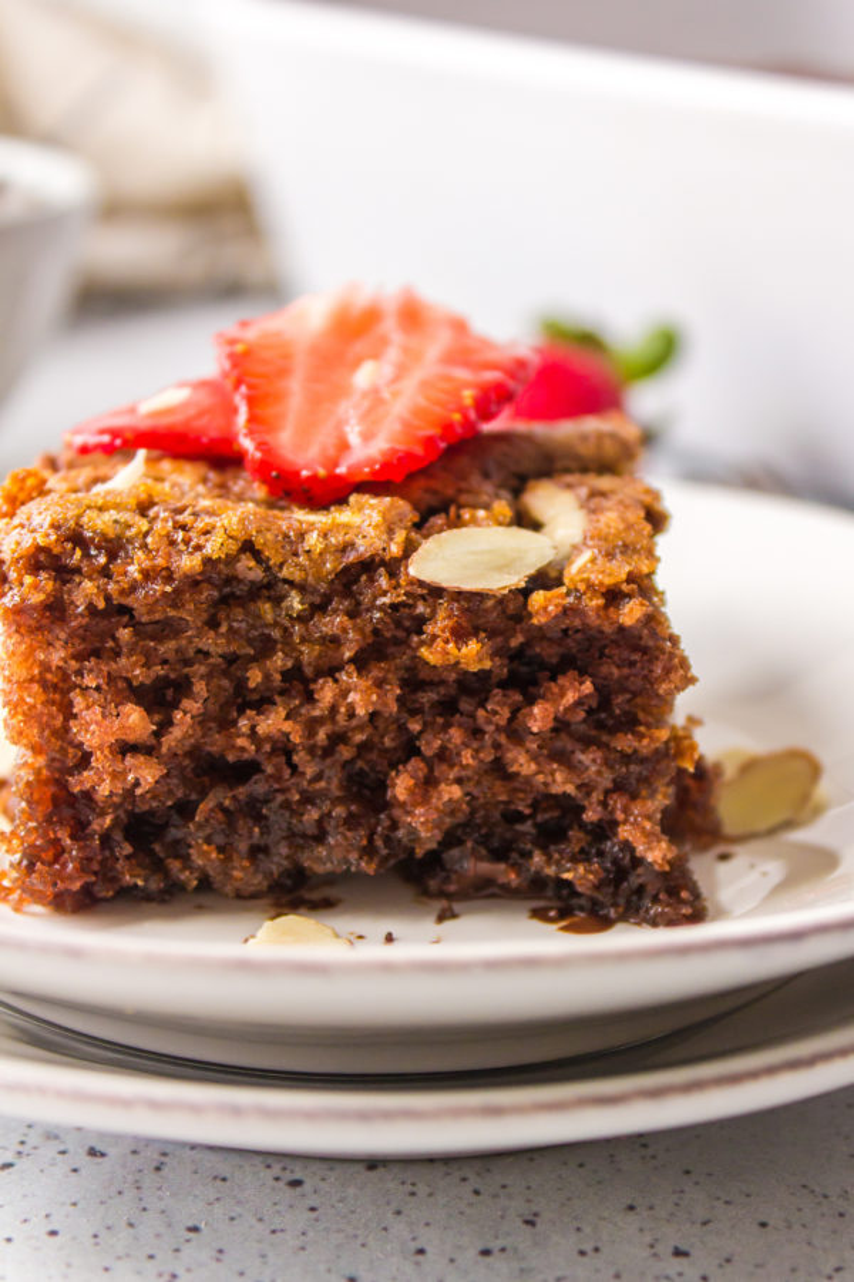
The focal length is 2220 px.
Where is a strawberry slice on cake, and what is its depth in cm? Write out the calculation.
Pixel: (359, 389)
Edge pixels: (239, 406), (533, 361)
Span in pixels = √((533 − 239)² + (406 − 361)²) = 297 px
Real span ≈ 3.5 cm
Distance from the camera = focal length × real span / span in pixels = 2220 × 3.5 / 297 = 26.2 cm
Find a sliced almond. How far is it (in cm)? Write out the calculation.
Pixel: (481, 557)
Edge pixels: (409, 564), (554, 551)
Span in pixels = √((554 − 409)² + (564 − 551)²) = 146 px
Real span ≈ 1.6 cm
Distance from the camera = focal length × real span / span in pixels = 2220 × 1.6 / 146 = 24.3 cm
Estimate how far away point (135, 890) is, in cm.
25.5
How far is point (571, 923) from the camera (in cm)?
24.9
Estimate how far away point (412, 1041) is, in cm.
22.3
